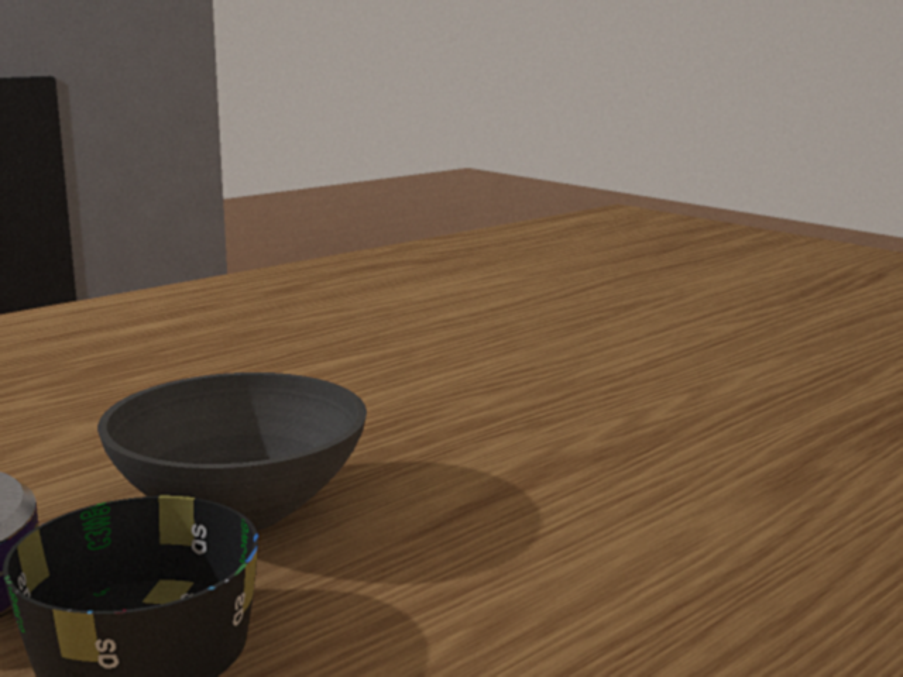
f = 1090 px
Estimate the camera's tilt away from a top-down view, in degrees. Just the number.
73
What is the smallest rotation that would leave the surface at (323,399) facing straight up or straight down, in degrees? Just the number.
70
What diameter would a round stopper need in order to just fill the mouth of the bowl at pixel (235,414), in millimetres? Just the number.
103
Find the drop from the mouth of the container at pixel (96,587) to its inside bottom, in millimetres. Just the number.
32
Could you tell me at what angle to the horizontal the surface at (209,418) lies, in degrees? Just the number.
55
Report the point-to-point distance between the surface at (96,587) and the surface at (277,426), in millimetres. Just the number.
126
